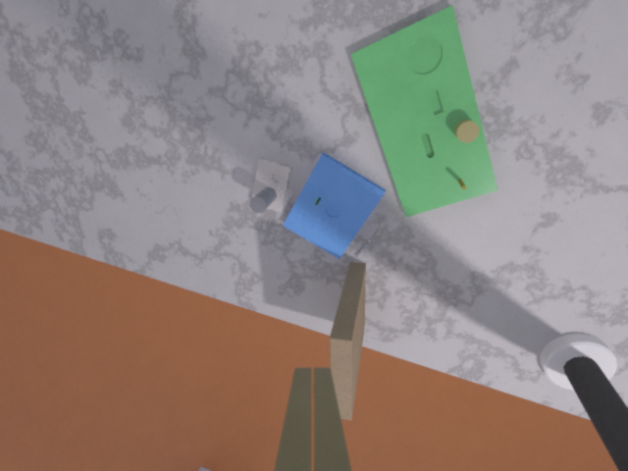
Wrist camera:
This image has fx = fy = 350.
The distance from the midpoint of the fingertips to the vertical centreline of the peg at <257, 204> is 15 cm.
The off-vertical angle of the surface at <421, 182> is 90 deg.
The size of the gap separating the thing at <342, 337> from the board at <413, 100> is 10 cm.
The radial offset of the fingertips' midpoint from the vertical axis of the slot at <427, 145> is 7 cm.
